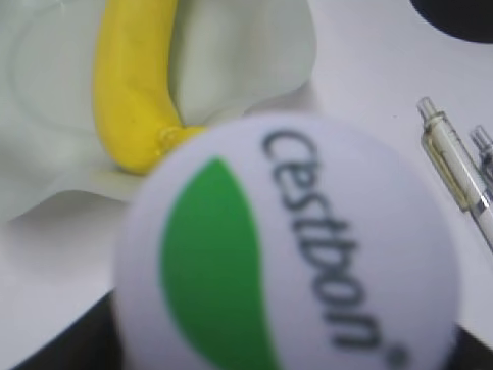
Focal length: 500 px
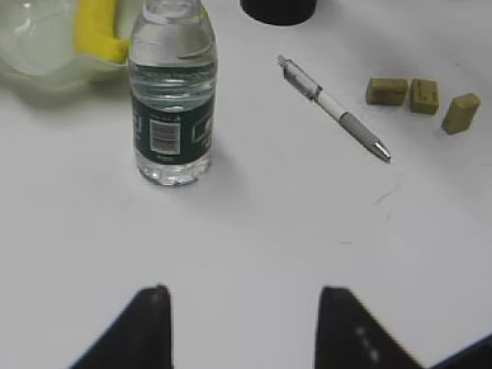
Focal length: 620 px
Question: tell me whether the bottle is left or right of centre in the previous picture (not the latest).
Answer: right

